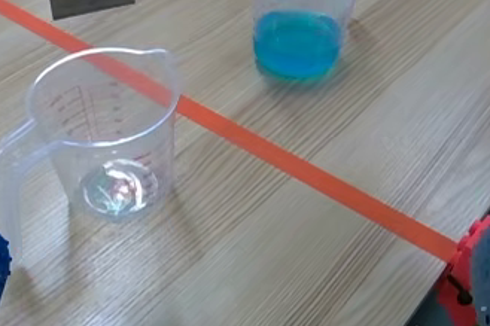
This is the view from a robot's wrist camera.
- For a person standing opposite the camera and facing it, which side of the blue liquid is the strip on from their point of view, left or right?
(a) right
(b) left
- b
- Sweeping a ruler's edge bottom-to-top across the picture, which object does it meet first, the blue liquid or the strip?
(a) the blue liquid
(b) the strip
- b
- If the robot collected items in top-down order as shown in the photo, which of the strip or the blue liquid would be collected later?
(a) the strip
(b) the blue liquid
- a
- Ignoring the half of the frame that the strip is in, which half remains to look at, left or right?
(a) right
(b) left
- b
